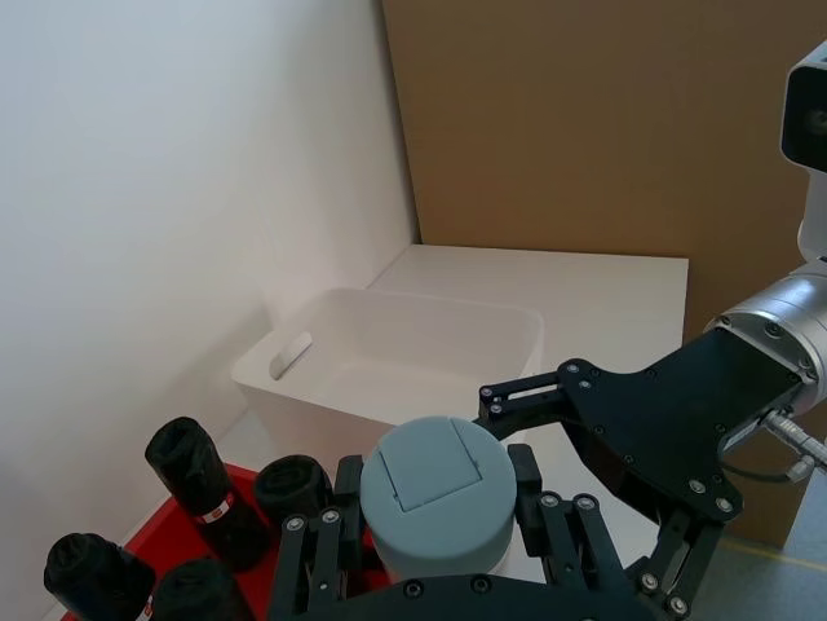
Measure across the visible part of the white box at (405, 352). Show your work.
Actual span ~ 30.1 cm
Edge pixels: (254, 411), (519, 309)
Span in pixels = sqrt((519 - 254)**2 + (411 - 309)**2) = 284 px
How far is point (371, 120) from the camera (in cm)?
84.6
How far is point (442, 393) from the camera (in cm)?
62.1
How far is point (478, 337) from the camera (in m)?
0.59
